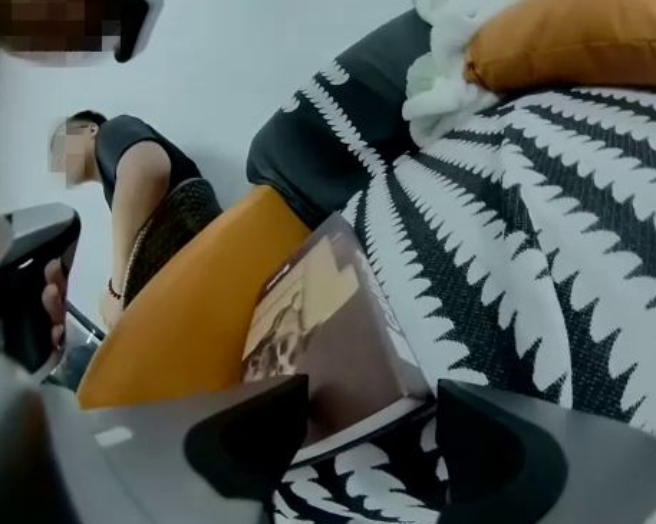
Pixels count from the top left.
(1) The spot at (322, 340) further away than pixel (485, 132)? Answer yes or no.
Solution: no
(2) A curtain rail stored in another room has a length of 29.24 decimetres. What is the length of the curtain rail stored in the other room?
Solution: The curtain rail is 29.24 decimetres long.
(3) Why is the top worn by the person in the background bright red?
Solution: It is not red; it is dark.
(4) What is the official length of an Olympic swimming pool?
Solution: 50 metres
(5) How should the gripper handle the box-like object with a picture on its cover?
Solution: It should grip the object firmly by its opposite sides, without crushing it, and lift it slowly.
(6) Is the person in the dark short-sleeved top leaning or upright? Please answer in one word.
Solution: Leaning
